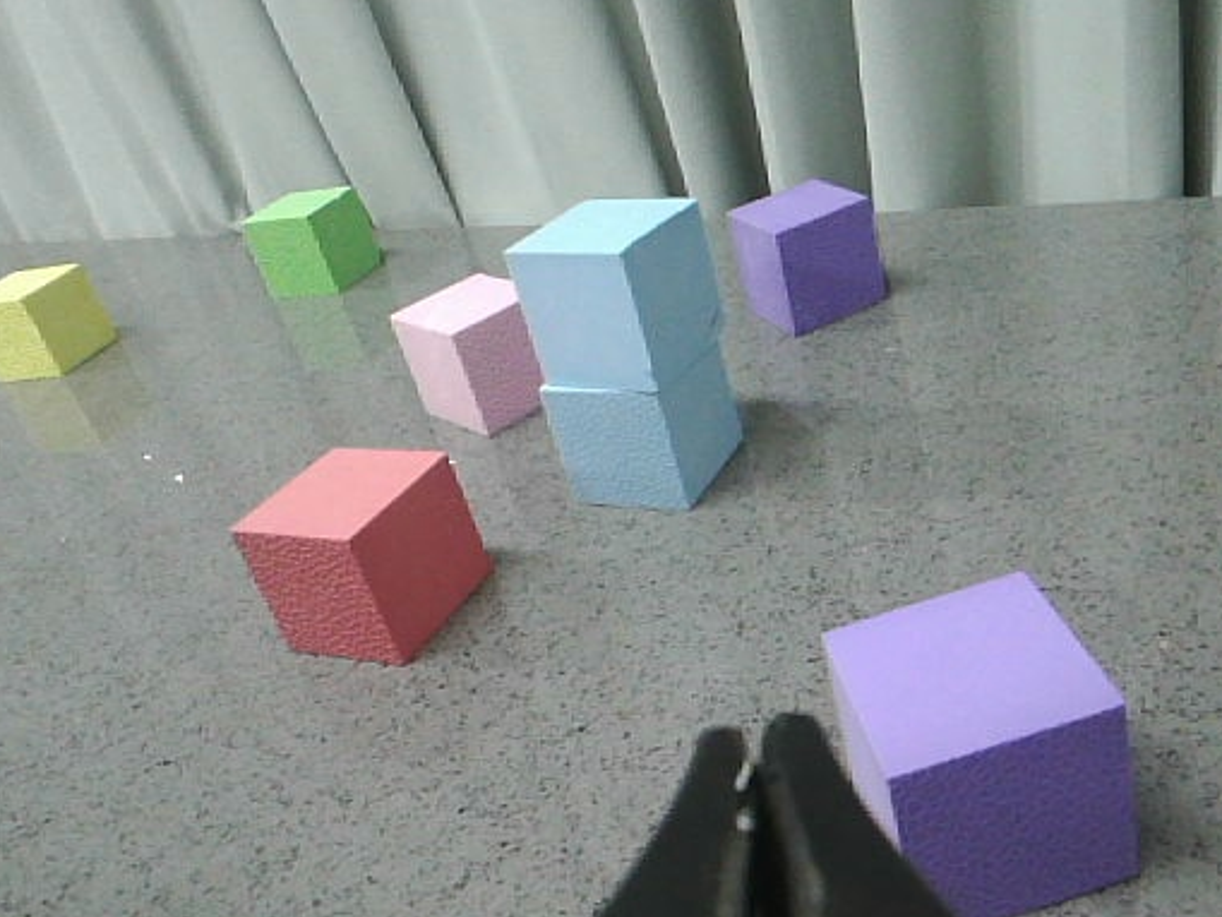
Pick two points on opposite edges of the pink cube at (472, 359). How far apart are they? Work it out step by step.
Real size ≈ 8.4 cm
Edge pixels: (446, 288), (499, 429)
Size in the image = √((499 − 446)² + (429 − 288)²) = 151 px
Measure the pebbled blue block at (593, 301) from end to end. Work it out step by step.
Real size ≈ 8.2 cm
Edge pixels: (526, 316), (714, 275)
Size in the image = √((714 − 526)² + (316 − 275)²) = 192 px
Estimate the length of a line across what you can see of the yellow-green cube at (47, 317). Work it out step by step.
Real size ≈ 7.7 cm
Edge pixels: (41, 267), (55, 374)
Size in the image = √((55 − 41)² + (374 − 267)²) = 108 px
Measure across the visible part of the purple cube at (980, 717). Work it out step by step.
Real size ≈ 8.3 cm
Edge pixels: (941, 597), (1041, 905)
Size in the image = √((1041 − 941)² + (905 − 597)²) = 324 px
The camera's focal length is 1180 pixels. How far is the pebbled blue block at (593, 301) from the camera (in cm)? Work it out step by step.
Distance = focal length × real size ÷ size in the image = 1180 × 8.2 ÷ 192 = 50.4 cm
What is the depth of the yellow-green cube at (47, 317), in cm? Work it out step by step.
Distance = focal length × real size ÷ size in the image = 1180 × 7.7 ÷ 108 = 84.1 cm
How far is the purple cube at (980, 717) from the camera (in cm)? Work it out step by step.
Distance = focal length × real size ÷ size in the image = 1180 × 8.3 ÷ 324 = 30.2 cm
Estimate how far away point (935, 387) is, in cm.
56.5
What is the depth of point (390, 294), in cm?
84.7
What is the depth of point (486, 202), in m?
0.95
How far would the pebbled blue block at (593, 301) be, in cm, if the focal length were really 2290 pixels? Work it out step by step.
Distance = focal length × real size ÷ size in the image = 2290 × 8.2 ÷ 192 = 97.8 cm
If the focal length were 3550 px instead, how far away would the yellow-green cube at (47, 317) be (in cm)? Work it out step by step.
Distance = focal length × real size ÷ size in the image = 3550 × 7.7 ÷ 108 = 253.1 cm
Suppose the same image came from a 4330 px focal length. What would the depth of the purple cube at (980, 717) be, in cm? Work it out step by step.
Distance = focal length × real size ÷ size in the image = 4330 × 8.3 ÷ 324 = 110.9 cm
